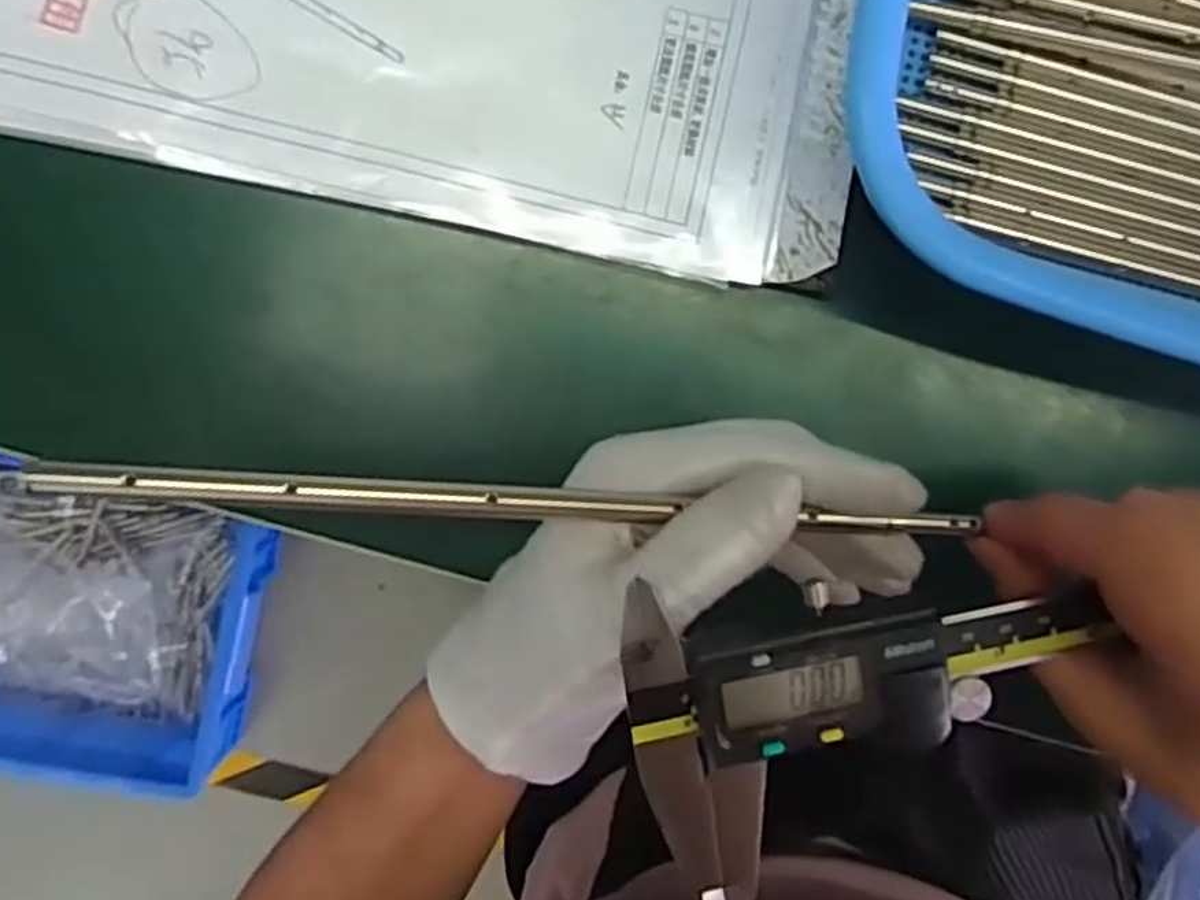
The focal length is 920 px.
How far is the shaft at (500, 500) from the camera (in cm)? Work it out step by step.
Endpoints: (17, 476), (982, 530)
True size ≈ 23.7 cm
Size in the image = sqrt((982 - 17)^2 + (530 - 476)^2) = 967 px
Depth = focal length * true size / size in the image = 920 * 23.7 / 967 = 22.5 cm
